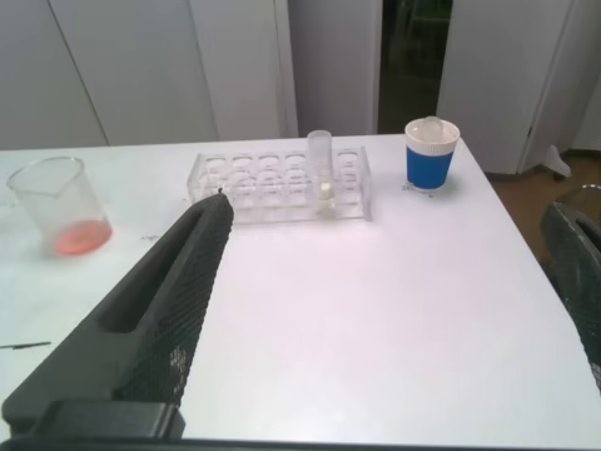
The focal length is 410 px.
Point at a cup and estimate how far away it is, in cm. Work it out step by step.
Position in the image: (432, 133)
Opposite edges: (432, 117), (432, 188)
Apparent span = 188 - 117 = 71 px
Real span ≈ 10.4 cm
Depth = focal length × real span / apparent span = 410 × 10.4 / 71 = 60.1 cm
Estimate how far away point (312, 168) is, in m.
0.539
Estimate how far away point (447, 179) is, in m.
0.645
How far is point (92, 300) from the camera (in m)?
0.463
